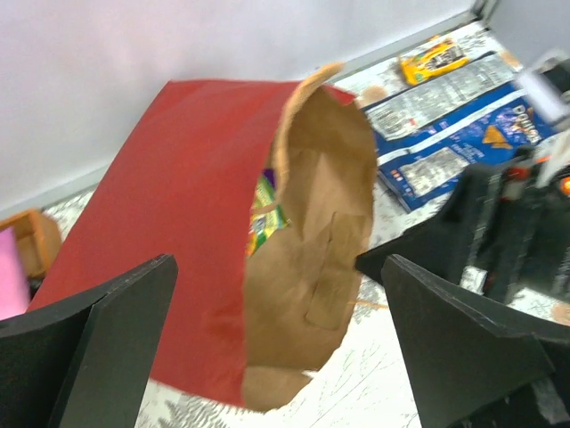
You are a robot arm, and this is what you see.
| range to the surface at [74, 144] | 17.9 inches |
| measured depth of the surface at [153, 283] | 4.9 inches |
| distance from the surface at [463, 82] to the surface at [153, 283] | 22.3 inches |
